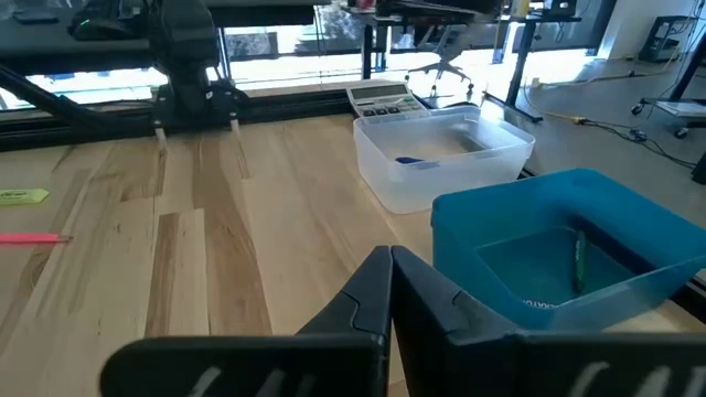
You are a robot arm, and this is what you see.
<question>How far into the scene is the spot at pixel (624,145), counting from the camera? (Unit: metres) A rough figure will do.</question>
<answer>2.61</answer>
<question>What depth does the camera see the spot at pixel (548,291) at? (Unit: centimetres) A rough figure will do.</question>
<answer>30</answer>
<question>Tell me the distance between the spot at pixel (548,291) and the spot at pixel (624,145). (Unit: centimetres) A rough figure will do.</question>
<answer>297</answer>
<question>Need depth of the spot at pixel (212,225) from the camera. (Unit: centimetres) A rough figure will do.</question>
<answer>37</answer>
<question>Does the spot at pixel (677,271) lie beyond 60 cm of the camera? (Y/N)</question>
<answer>N</answer>
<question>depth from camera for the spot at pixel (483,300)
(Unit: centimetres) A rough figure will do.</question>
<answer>25</answer>
